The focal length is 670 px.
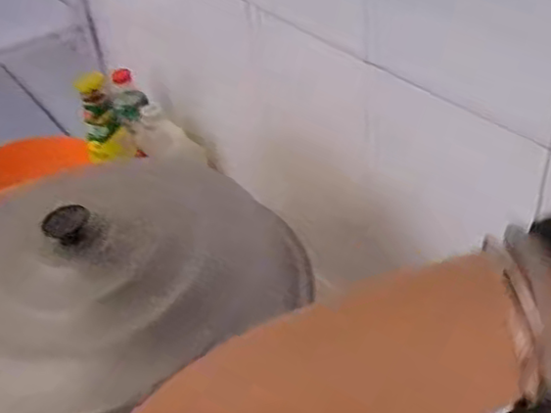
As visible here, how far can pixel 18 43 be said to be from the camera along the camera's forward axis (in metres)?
1.206

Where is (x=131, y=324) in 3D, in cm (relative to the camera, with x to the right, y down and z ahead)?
(-11.6, 9.5, 54.9)

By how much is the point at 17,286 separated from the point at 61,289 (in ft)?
0.124

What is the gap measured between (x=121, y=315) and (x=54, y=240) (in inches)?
3.39

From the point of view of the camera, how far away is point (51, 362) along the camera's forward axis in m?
0.534

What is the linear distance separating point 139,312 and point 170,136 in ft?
1.399

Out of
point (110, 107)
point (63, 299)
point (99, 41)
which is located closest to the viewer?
point (63, 299)

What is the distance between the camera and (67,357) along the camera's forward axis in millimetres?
538

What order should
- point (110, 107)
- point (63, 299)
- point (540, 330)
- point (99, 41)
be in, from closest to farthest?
point (540, 330) → point (63, 299) → point (110, 107) → point (99, 41)

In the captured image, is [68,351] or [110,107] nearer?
[68,351]

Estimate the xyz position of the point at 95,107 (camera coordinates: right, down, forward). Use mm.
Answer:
(-232, -128, 876)

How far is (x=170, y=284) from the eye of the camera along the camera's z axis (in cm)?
54.9

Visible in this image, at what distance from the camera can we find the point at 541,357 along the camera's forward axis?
0.726 ft

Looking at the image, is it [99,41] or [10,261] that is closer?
[10,261]

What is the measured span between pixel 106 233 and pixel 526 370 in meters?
0.423

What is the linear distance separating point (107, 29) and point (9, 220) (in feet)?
2.595

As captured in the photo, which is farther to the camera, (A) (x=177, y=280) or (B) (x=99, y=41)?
(B) (x=99, y=41)

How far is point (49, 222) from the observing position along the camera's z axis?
557 mm

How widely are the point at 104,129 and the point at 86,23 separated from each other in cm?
42.0

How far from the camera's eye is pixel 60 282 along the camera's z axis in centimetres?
55.2

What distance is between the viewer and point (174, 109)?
3.556 feet

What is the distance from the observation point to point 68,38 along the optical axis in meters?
1.190
